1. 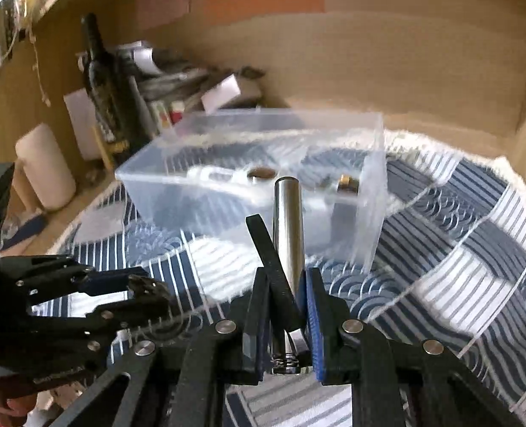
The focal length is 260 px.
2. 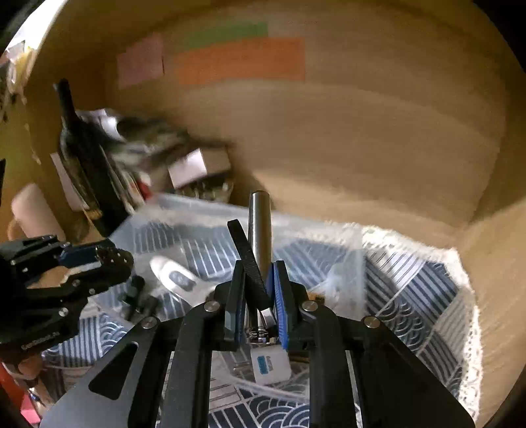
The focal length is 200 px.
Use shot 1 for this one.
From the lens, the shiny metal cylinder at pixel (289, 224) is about 5 in away.
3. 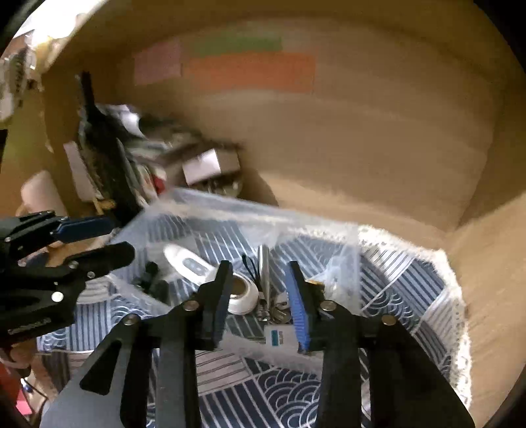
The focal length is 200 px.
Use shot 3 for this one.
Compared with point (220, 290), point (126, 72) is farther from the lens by 9 in.
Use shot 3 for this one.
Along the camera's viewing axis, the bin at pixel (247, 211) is 11 in out.
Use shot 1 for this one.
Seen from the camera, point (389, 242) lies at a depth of 9 in.
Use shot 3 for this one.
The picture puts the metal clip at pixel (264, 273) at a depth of 10 in.
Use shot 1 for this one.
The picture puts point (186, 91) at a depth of 15 in.
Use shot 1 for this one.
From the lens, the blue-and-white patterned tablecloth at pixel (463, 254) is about 7 in away.
